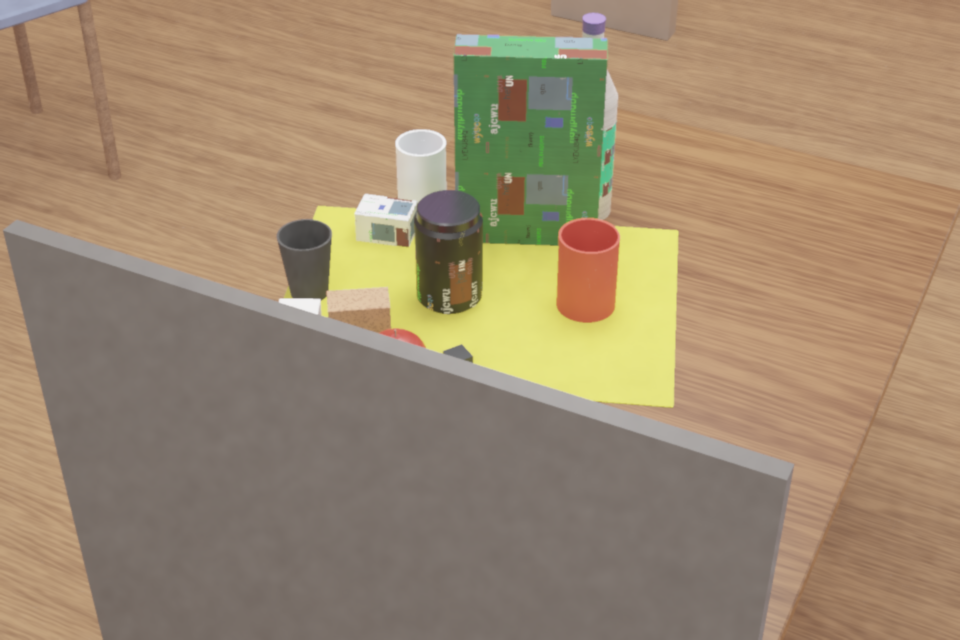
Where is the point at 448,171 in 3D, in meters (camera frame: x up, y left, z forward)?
(0.222, 0.047, 2.194)

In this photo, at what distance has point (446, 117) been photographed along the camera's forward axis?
11.474ft

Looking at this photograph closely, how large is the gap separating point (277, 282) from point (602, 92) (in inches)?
49.31

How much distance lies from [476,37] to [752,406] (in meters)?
0.59

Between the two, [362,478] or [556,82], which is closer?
[362,478]

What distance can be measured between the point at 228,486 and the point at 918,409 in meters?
1.61

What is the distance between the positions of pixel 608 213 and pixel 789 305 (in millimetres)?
308

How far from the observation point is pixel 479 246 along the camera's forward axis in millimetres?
1874

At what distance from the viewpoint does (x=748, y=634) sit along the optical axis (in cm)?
124.1

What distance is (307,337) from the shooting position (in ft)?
4.20

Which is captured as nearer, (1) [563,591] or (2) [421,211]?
(1) [563,591]

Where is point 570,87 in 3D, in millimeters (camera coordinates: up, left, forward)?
(299, -116, 1883)

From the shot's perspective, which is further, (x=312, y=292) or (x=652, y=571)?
(x=312, y=292)

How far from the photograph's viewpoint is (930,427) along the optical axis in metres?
2.64

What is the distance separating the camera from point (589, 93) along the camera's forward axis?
6.191 feet

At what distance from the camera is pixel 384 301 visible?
1.84m

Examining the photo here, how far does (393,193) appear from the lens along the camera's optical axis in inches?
127.48

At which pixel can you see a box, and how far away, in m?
(361,307), 1.835 m
